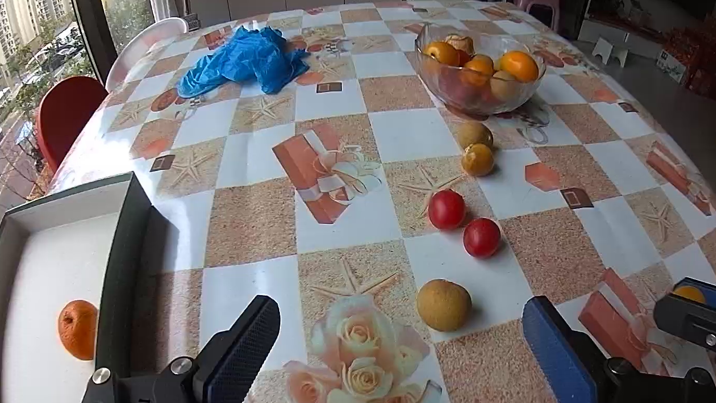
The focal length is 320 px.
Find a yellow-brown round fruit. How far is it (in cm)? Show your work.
Pixel: (443, 303)
Edges: (417, 297), (468, 314)
Apparent size = √((468 - 417)² + (314 - 297)²) = 54 px
True size ≈ 2.7 cm
Depth = focal length × true size / apparent size = 320 × 2.7 / 54 = 16.0 cm
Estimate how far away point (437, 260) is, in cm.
18.4
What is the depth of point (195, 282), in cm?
16.3
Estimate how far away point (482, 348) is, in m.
0.151
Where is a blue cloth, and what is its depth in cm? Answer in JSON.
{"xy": [251, 56], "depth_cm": 29.4}
